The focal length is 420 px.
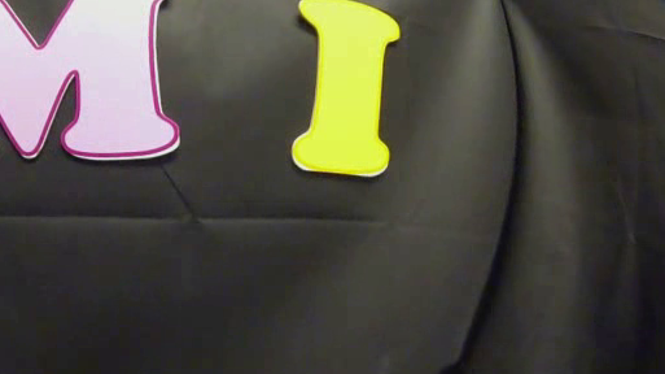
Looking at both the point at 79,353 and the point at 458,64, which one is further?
the point at 458,64

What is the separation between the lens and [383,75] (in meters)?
0.645

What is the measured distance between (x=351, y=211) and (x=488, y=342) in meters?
0.402

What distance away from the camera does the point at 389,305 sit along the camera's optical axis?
26.30 inches

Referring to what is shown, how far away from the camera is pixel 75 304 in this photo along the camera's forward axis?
47.0 centimetres

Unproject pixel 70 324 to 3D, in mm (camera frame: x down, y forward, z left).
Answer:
(206, 466, 351)

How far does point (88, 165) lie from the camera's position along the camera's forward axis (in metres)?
0.477

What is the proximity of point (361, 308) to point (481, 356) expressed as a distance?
299 millimetres

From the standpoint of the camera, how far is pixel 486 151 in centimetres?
74.1

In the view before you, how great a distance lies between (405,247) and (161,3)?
21.23 inches

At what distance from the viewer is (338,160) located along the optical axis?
61.7 centimetres

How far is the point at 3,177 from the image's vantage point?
42.9 centimetres

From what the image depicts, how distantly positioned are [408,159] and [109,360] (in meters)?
0.570

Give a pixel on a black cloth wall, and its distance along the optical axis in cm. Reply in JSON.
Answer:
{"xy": [135, 327], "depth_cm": 50.3}

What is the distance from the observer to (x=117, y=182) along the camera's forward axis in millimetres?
492

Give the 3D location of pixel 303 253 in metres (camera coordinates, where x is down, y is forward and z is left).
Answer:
(0.108, 0.599, 0.040)

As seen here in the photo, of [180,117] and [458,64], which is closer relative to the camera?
[180,117]

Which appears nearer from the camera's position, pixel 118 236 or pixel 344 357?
pixel 118 236
